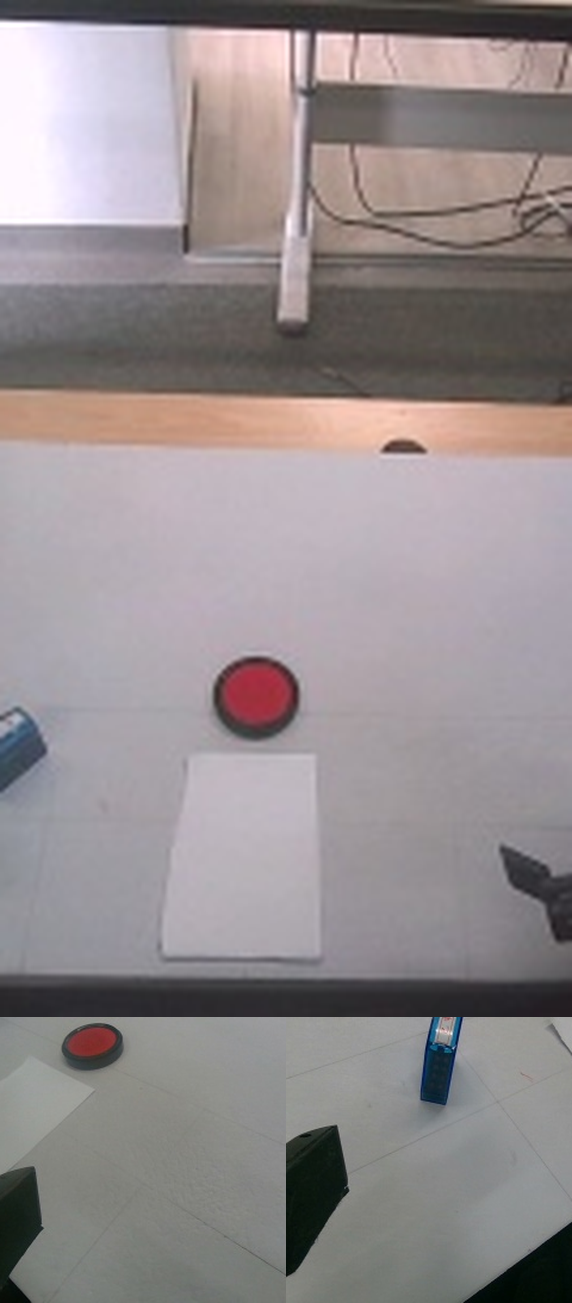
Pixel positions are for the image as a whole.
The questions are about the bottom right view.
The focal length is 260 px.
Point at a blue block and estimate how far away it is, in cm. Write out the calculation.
Position in the image: (440, 1062)
Opposite edges: (425, 1056), (453, 1061)
Apparent span = √((453 − 425)² + (1061 − 1056)²) = 28 px
Physical span ≈ 1.8 cm
Depth = focal length × physical span / apparent span = 260 × 1.8 / 28 = 16.7 cm
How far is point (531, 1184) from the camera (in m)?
0.188
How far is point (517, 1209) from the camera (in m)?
0.179
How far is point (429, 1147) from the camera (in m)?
0.187
